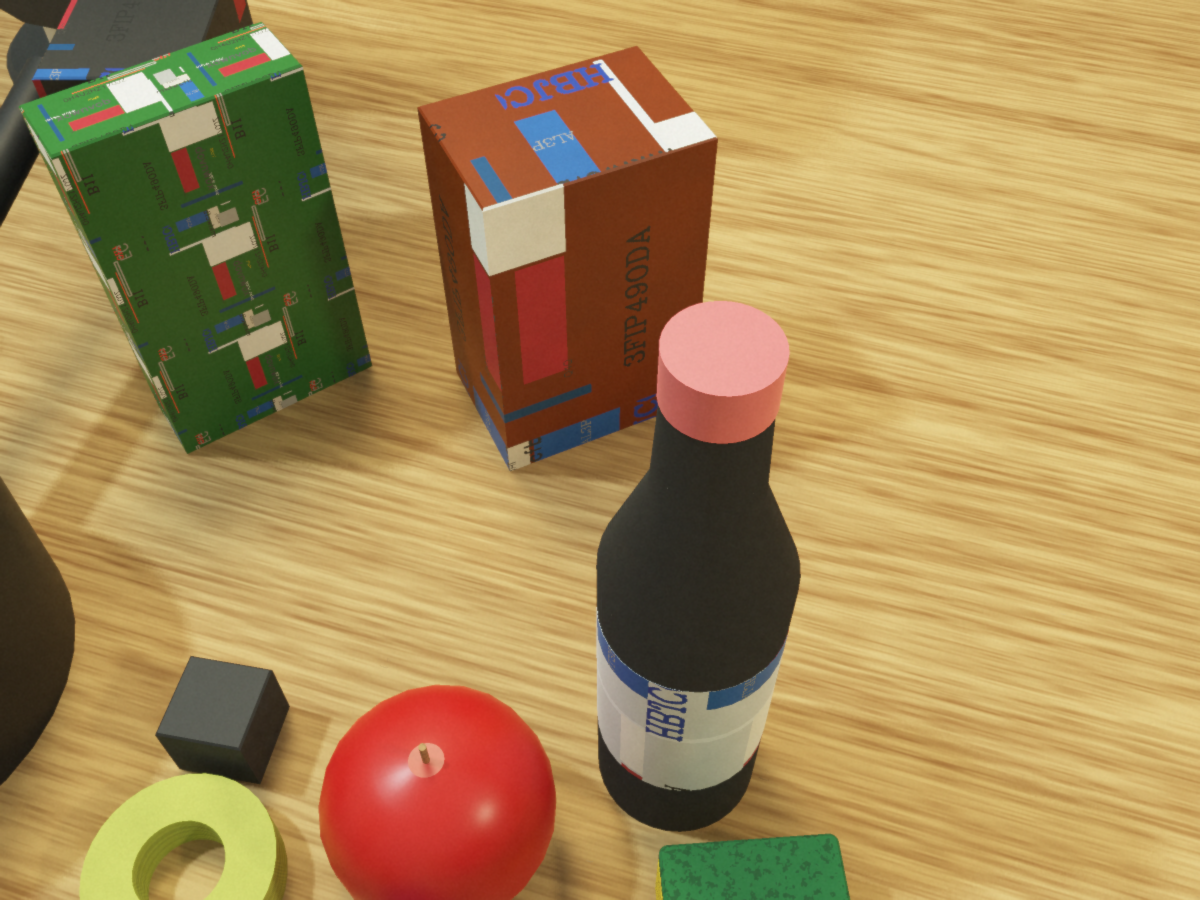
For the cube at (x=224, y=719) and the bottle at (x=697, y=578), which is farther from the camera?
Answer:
The cube lies farther out.
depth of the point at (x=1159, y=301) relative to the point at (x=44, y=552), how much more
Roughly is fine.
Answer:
Around 0.13 m, I think.
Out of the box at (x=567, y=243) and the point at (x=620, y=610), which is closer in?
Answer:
The point at (x=620, y=610), by the look of it.
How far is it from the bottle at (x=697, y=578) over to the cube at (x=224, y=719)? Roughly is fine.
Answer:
About 0.21 m.
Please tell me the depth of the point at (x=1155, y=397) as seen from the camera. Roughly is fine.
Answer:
Around 0.56 m.
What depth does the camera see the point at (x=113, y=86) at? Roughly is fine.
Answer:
0.43 m from the camera.
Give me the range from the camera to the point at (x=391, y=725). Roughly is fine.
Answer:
Depth: 0.38 m.
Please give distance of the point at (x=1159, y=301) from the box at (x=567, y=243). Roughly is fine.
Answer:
I get 0.34 m.
